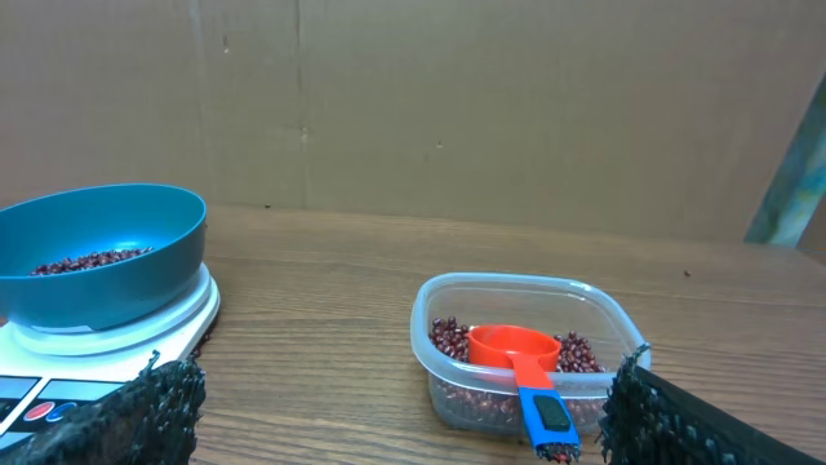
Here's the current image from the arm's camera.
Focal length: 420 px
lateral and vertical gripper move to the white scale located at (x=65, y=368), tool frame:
9.9 inches left, 5.7 inches down
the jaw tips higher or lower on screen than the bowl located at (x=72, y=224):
lower
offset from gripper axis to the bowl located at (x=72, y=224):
12.4 inches left, 3.3 inches down
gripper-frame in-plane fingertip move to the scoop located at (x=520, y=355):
2.8 inches right, 4.4 inches down
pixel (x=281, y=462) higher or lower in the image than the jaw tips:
lower
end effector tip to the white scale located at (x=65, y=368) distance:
13.0 inches
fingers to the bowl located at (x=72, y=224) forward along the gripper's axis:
11.0 inches
